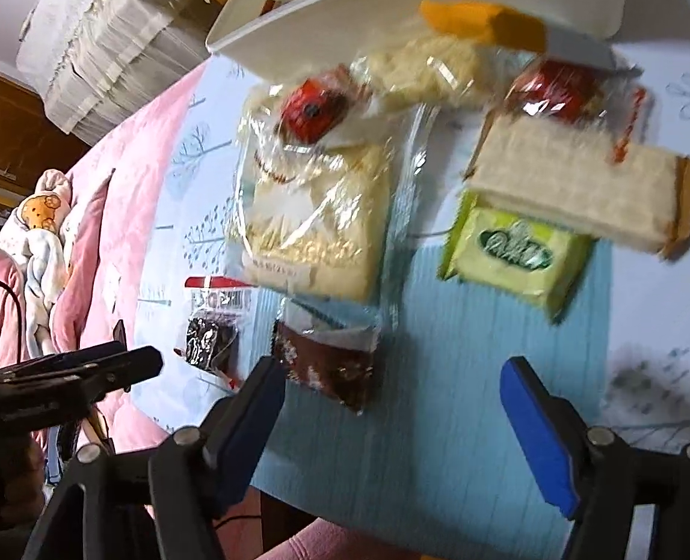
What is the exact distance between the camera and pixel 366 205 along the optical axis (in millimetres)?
210

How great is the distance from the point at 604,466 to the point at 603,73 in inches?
7.95

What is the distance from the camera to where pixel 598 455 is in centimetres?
6.2

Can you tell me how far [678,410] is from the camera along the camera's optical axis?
11.8 centimetres

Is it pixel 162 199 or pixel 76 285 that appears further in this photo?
pixel 76 285

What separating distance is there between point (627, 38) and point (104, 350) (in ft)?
1.46

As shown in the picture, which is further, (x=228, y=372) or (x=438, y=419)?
(x=228, y=372)

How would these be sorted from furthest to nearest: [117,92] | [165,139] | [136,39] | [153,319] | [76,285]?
[117,92], [136,39], [76,285], [165,139], [153,319]

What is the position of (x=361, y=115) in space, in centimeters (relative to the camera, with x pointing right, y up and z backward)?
(0.8, 9.8, -20.4)

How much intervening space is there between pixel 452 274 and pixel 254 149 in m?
0.17

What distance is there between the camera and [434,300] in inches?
8.02

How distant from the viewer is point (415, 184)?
0.707 feet

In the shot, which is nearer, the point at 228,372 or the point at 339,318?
the point at 339,318

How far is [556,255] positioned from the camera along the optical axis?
0.15 m

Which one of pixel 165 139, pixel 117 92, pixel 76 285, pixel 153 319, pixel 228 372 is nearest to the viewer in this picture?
pixel 228 372

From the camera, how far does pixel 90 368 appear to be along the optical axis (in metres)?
0.16

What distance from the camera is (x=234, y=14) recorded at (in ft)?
0.87

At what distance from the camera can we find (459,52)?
18.6cm

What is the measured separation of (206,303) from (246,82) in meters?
0.25

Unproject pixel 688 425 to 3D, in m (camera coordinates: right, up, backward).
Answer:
(0.167, -0.078, -0.113)

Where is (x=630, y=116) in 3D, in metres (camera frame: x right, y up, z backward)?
(0.156, 0.091, -0.143)

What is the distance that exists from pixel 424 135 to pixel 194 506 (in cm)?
21.1

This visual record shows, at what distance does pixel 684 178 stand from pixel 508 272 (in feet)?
0.38
